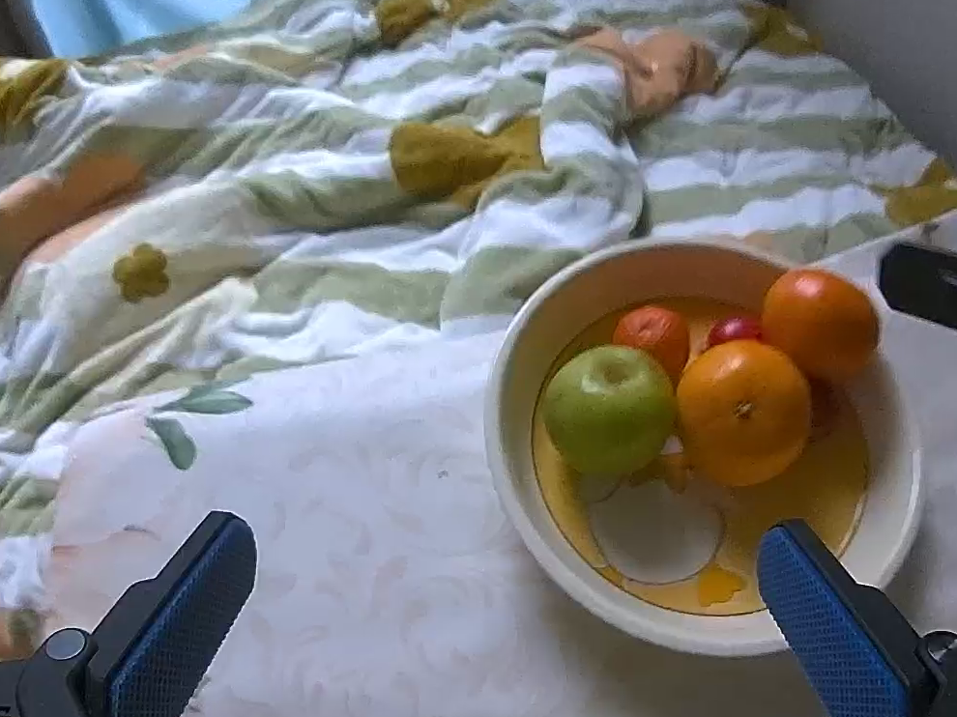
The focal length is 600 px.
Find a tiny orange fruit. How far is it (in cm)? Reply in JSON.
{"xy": [741, 400], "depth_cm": 21.2}
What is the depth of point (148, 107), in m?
0.613
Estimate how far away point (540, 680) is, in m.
0.203
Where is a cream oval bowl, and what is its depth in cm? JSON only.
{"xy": [634, 273], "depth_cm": 29.0}
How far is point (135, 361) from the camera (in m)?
0.514
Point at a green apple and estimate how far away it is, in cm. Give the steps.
Location: (607, 409)
Opposite edges: (557, 450), (663, 370)
Apparent size = sqrt((663 - 557)**2 + (450 - 370)**2) = 133 px
Physical size ~ 5.1 cm
Distance = focal length * physical size / apparent size = 600 * 5.1 / 133 = 23.0 cm
